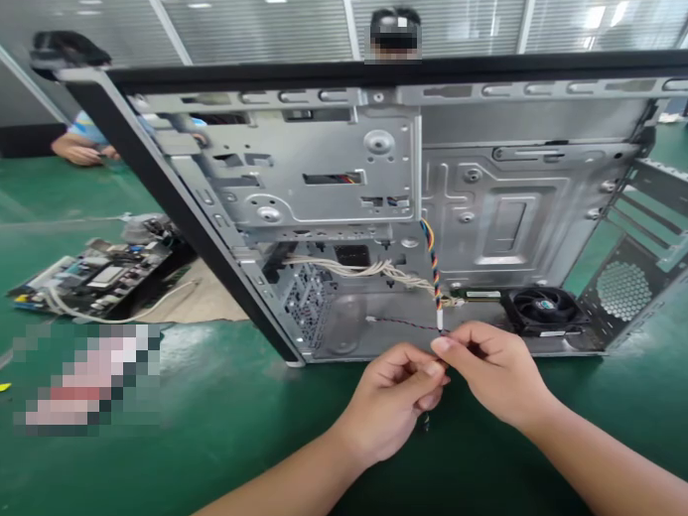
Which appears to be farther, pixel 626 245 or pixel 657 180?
pixel 626 245

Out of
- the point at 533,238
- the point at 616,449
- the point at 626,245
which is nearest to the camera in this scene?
the point at 616,449

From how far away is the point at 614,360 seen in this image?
1.046 feet

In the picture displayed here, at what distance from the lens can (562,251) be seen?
0.389 m

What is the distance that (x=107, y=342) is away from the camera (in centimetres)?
64.5

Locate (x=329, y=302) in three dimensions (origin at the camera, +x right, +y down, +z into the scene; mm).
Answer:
(-19, 95, 495)

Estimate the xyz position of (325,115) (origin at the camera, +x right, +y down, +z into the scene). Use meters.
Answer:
(-0.007, -0.097, 0.175)

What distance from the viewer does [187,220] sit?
0.235m

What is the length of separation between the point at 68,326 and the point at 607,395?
2.660 feet

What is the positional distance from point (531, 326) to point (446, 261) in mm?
161

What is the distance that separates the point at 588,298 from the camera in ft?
1.195

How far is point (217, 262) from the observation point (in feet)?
0.864

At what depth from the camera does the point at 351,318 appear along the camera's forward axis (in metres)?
0.466

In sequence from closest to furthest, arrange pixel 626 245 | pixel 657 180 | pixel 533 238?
1. pixel 657 180
2. pixel 626 245
3. pixel 533 238

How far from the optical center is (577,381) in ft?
1.013

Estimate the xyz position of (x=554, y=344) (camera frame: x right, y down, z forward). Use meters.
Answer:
(0.268, 0.146, 0.344)

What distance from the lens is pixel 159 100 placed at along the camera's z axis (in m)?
0.179

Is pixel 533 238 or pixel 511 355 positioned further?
pixel 533 238

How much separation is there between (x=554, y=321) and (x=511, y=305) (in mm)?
55

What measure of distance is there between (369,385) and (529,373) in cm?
13.7

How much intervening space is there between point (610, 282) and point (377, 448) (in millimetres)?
350

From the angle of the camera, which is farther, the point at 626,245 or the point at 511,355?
the point at 626,245

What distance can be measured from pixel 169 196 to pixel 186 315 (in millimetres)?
395
